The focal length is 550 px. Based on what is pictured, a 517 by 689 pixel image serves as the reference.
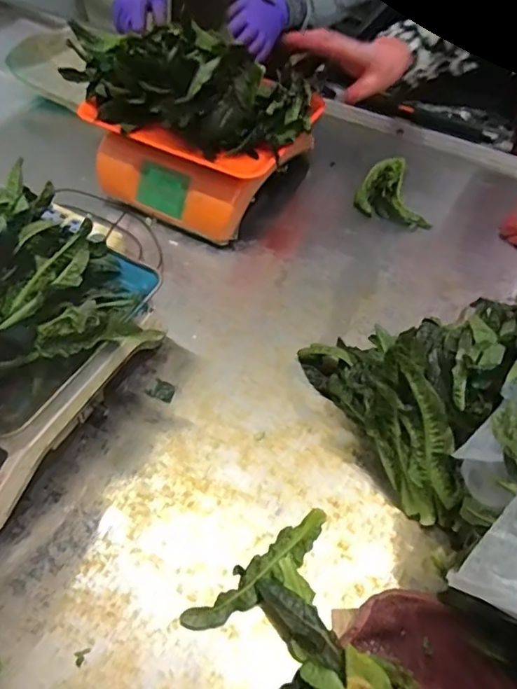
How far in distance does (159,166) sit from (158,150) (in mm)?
24

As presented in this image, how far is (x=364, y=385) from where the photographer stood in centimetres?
55.8

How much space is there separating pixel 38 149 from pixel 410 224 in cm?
67.4

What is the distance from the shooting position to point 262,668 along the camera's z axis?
1.511ft

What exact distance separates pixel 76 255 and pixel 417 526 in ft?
1.42

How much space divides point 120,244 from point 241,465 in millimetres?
350

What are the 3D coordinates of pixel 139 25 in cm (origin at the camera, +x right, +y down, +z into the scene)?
(-17.3, -46.6, 80.0)

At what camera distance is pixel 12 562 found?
1.693 feet

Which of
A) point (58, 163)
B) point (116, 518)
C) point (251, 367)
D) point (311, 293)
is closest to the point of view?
point (116, 518)

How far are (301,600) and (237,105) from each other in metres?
0.56

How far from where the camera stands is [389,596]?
1.638ft

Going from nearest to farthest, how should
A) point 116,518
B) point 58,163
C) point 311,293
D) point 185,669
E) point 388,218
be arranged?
point 185,669 → point 116,518 → point 311,293 → point 388,218 → point 58,163

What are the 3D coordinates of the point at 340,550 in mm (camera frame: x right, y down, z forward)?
(79, 199, 529)

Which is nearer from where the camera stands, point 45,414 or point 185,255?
point 45,414

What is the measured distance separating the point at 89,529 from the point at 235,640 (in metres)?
0.17

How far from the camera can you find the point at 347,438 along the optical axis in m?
0.60

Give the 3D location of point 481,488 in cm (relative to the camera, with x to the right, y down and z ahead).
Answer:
(19.1, 12.3, 47.0)

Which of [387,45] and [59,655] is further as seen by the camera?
[387,45]

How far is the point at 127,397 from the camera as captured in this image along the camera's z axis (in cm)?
62.3

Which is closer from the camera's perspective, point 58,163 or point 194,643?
point 194,643

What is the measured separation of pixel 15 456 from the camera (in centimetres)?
48.8

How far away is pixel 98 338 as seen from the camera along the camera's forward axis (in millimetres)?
506

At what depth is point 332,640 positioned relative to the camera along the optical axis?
465 millimetres
